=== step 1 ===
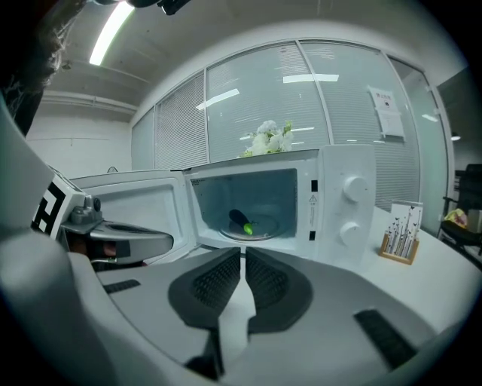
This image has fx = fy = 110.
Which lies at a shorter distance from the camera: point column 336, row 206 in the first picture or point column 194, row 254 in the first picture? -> Point column 336, row 206 in the first picture
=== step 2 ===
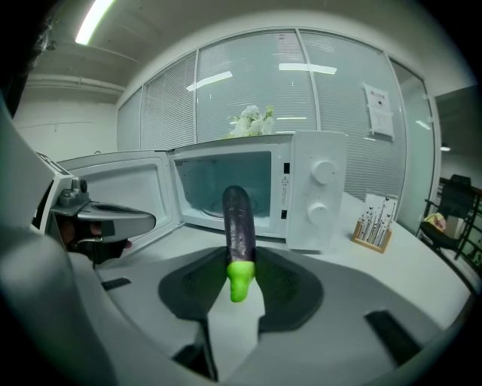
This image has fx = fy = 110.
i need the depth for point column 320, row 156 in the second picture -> 16.5 cm
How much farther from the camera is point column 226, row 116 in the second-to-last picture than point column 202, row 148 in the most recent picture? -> 68.4 cm
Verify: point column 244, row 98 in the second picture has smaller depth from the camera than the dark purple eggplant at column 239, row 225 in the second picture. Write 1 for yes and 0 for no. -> 0
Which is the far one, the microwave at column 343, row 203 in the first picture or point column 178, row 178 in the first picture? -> Point column 178, row 178 in the first picture
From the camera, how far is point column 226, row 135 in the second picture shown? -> 91.7 cm
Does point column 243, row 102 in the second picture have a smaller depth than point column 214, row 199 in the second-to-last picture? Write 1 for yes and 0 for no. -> 0
